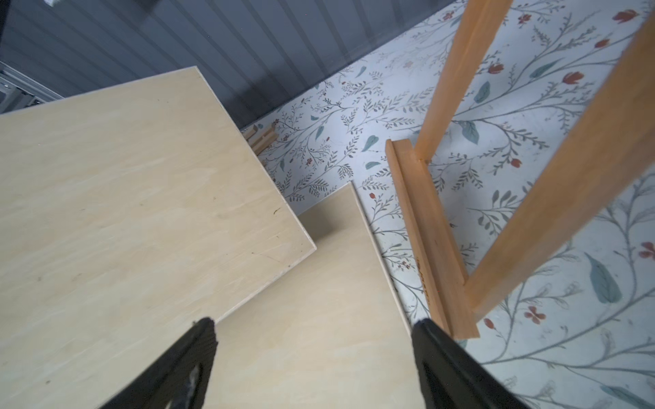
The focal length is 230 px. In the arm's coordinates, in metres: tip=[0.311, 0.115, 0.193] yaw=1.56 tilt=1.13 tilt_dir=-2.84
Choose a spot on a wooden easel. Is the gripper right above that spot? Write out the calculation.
Wooden easel: at (581, 162)
Going straight down, the gripper lands at: (418, 347)
Gap right in the image ≈ 0.101 m
Gap up in the image ≈ 0.043 m
Image right, in the arm's axes = (cos(yaw), sin(yaw)) = (cos(1.56), sin(1.56)) = (0.011, 1.000)
Image up, in the arm's axes = (-sin(yaw), cos(yaw)) = (-1.000, 0.011)
Move = gap right × image right + gap up × image up = 0.101 × (0.011, 1.000) + 0.043 × (-1.000, 0.011) = (-0.042, 0.101) m
Target = tip + move = (0.311, 0.115) + (-0.042, 0.101) = (0.269, 0.216) m
Distance to move = √((-0.042)² + 0.101²) = 0.109 m
Lined up (within 0.02 m)? 0.109 ≥ 0.02, so no
